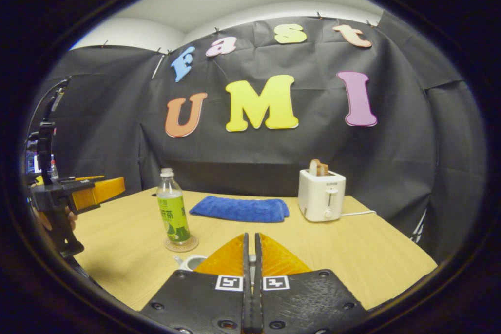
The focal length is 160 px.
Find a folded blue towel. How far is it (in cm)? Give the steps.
Location: (238, 209)
Edge pixels: (193, 207), (289, 212)
Size in the image = √((289 − 193)² + (212 − 207)²) = 96 px
Actual size ≈ 37.3 cm
Distance from the camera = focal length × actual size ÷ size in the image = 160 × 37.3 ÷ 96 = 62.2 cm
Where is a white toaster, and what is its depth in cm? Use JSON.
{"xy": [321, 195], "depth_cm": 44.7}
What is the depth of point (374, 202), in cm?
57.9
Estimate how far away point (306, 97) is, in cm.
61.5
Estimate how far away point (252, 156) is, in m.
0.760
